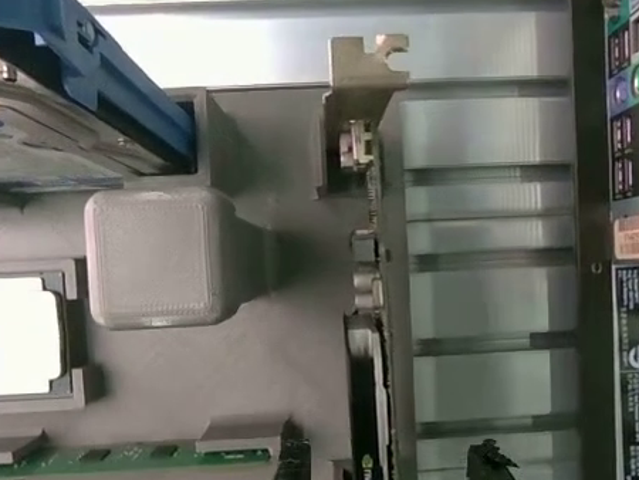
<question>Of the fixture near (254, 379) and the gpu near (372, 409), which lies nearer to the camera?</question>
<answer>The gpu</answer>
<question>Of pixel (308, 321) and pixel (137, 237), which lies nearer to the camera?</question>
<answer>Pixel (137, 237)</answer>
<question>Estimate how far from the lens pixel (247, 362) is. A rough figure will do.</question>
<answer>254 millimetres</answer>
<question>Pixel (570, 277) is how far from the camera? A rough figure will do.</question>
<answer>253 millimetres</answer>
